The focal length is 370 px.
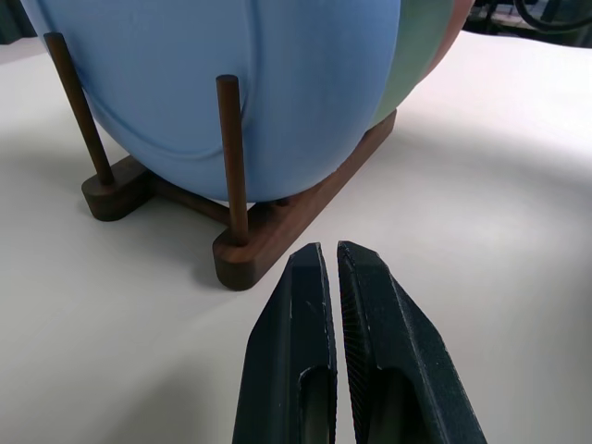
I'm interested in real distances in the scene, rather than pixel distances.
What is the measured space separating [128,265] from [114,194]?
4.4 cm

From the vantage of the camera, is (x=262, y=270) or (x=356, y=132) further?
(x=262, y=270)

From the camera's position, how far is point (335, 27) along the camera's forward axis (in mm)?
111

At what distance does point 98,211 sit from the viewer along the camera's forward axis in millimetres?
213

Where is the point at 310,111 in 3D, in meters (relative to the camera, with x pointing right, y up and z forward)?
(0.005, 0.040, 0.129)

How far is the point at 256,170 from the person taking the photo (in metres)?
0.16

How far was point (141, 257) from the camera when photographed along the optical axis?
0.659ft

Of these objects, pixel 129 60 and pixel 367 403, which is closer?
pixel 367 403

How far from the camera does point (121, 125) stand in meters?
0.18

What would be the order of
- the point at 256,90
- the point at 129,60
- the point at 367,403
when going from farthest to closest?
the point at 129,60 > the point at 256,90 > the point at 367,403

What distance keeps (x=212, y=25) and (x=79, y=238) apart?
0.15 m

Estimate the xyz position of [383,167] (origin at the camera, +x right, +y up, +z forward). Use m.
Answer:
(0.065, 0.042, 0.273)

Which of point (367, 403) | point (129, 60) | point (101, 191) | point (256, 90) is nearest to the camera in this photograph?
point (367, 403)

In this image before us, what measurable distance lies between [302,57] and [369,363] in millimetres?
95

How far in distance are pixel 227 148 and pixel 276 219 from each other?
58 mm

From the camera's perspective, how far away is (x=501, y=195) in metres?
0.25

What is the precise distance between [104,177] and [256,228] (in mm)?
100

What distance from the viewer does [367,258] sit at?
8.2 centimetres

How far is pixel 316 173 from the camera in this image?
0.16m

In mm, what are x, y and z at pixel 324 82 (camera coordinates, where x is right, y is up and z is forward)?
(9, 47, 122)

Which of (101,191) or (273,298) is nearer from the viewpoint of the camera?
(273,298)

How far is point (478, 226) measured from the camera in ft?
0.74

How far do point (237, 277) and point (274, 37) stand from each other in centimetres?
10.5
